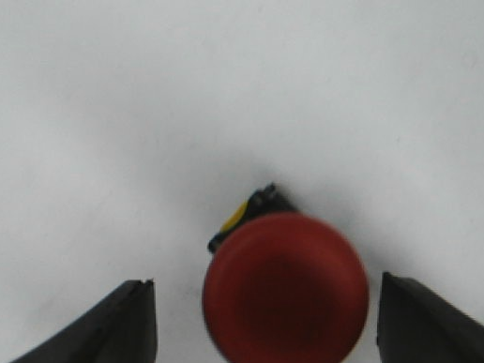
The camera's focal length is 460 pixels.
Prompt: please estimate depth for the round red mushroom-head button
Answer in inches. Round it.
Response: roughly 4 in

